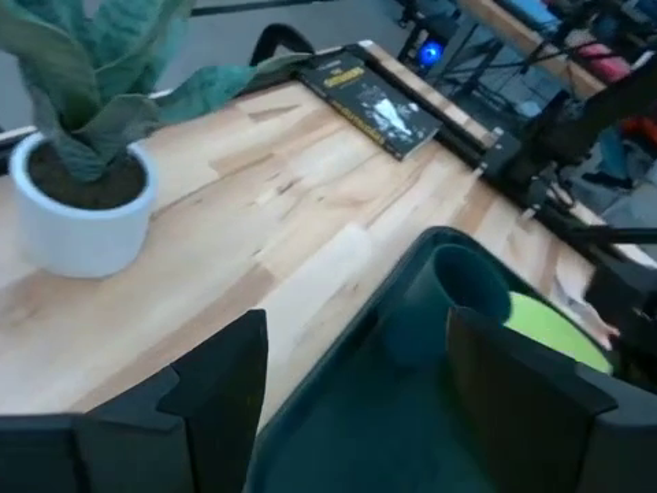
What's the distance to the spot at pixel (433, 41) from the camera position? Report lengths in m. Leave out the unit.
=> 2.712
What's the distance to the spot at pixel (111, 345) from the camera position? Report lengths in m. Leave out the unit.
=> 0.316
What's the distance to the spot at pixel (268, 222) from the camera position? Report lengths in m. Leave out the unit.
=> 0.468
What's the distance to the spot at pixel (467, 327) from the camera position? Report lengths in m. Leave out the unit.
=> 0.093
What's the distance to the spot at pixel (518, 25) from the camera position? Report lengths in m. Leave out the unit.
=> 1.819
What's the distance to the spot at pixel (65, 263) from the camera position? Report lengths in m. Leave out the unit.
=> 0.320
